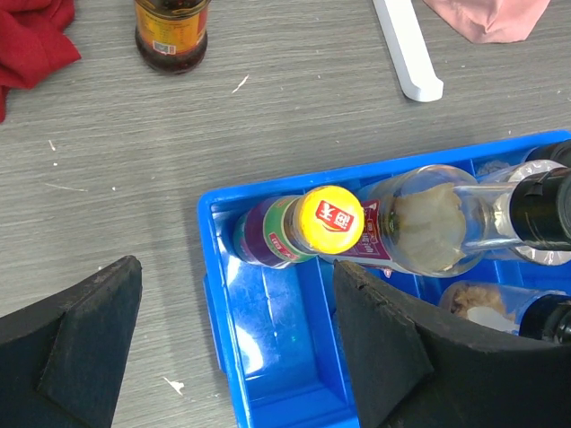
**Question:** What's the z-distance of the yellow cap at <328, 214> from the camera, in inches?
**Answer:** 7.2 inches

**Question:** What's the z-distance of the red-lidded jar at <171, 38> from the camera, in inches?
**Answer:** 12.0 inches

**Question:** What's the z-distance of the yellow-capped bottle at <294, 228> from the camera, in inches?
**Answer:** 7.8 inches

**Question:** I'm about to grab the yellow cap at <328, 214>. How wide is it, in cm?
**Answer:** 3.2 centimetres

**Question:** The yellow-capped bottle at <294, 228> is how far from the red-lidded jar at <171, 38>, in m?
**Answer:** 0.201 metres

